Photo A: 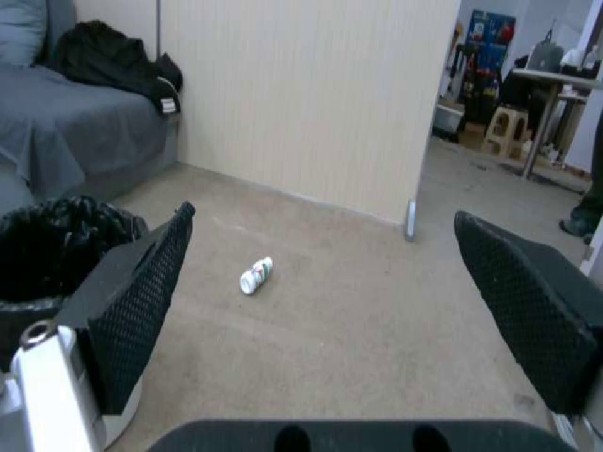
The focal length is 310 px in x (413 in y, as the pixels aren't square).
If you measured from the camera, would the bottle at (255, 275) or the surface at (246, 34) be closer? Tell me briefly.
That's the bottle at (255, 275).
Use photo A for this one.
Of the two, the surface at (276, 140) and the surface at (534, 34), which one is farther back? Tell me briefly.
That's the surface at (534, 34).
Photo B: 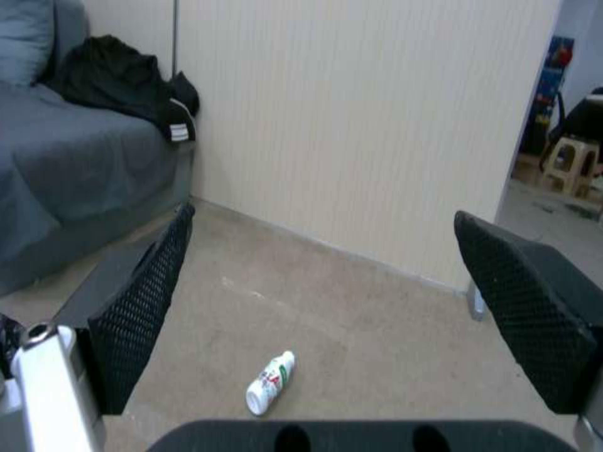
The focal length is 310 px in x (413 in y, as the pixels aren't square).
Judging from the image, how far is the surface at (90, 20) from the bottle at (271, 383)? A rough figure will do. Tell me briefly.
approx 5 feet
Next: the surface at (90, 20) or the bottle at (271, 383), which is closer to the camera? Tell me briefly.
That's the bottle at (271, 383).
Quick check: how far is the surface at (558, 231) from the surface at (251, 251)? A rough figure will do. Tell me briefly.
~7 feet
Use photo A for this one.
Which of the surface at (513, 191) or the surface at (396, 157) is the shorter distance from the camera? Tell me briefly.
I'd say the surface at (396, 157).
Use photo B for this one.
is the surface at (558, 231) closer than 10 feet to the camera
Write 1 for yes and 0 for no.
1
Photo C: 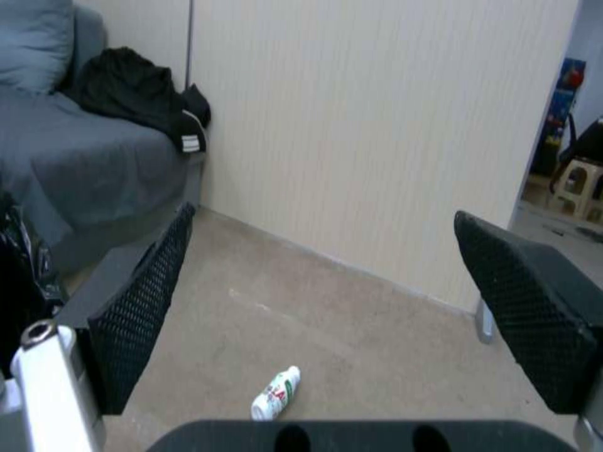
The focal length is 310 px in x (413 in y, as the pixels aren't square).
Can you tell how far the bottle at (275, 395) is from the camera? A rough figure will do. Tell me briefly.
The depth is 2 feet.
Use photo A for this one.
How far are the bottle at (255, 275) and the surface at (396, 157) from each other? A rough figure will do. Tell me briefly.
Just about 3 feet.
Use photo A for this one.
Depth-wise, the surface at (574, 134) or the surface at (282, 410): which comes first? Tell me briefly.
Closer: the surface at (282, 410)
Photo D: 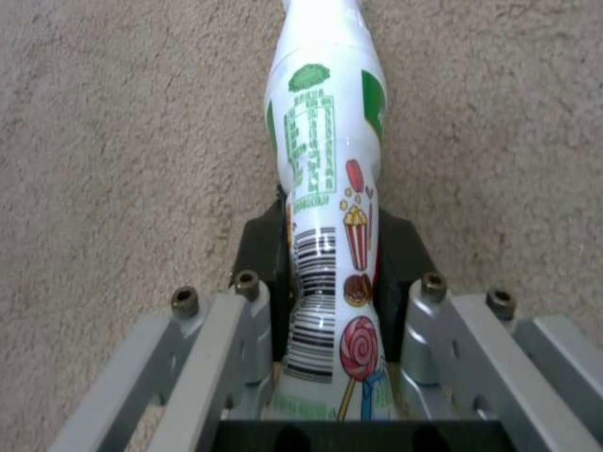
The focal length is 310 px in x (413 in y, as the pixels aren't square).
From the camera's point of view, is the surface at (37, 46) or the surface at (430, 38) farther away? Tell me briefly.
The surface at (37, 46) sits farther back.
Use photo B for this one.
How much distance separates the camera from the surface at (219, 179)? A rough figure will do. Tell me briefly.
4 feet.
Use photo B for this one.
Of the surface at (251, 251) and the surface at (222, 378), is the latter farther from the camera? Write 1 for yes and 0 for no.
0
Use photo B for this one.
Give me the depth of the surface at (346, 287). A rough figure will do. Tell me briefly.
Roughly 3 feet from the viewpoint.
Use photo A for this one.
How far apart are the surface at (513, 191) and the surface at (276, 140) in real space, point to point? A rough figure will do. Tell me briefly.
About 7 feet.
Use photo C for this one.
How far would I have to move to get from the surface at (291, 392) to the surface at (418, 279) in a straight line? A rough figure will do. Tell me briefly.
They're about 2 feet apart.
